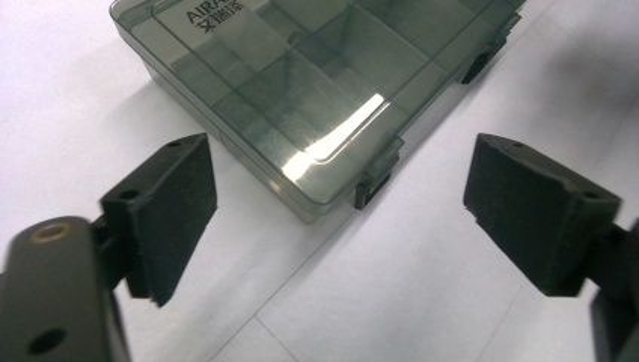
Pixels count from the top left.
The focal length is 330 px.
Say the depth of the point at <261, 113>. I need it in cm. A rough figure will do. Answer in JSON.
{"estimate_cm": 14}

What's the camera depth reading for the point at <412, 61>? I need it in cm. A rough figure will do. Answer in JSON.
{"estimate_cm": 17}

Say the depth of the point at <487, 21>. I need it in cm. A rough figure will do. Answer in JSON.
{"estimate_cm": 18}

